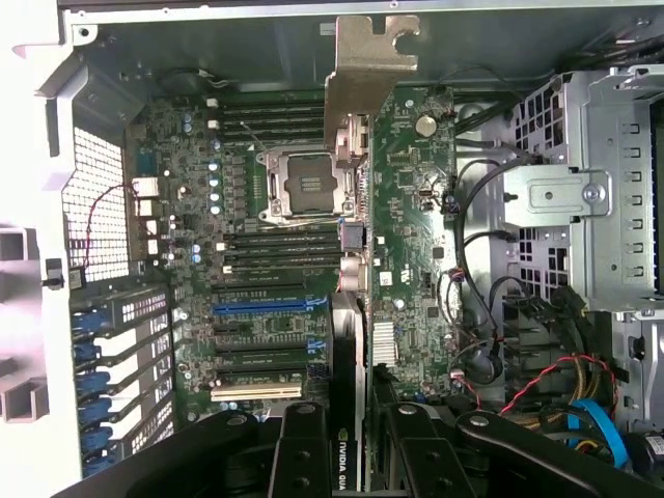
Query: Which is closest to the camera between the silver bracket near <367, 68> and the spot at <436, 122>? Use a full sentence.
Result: Depth-wise, of the silver bracket near <367, 68> and the spot at <436, 122>, the nearer is the silver bracket near <367, 68>.
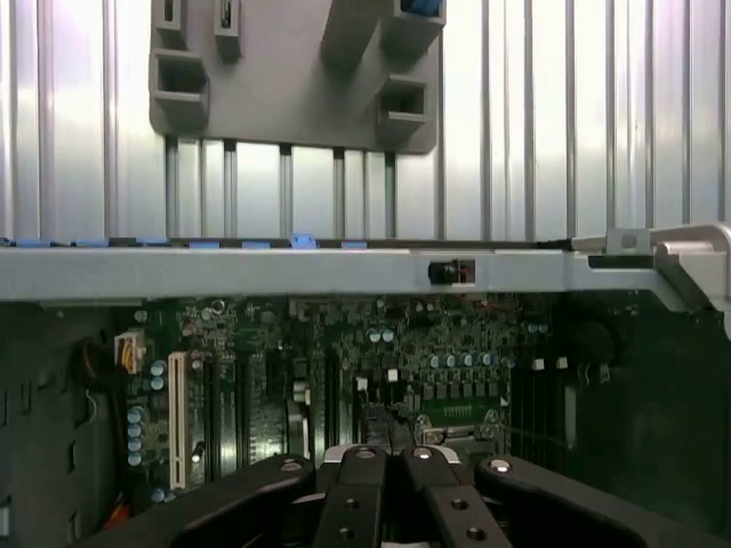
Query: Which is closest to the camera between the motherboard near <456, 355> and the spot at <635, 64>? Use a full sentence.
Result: Depth-wise, of the motherboard near <456, 355> and the spot at <635, 64>, the nearer is the motherboard near <456, 355>.
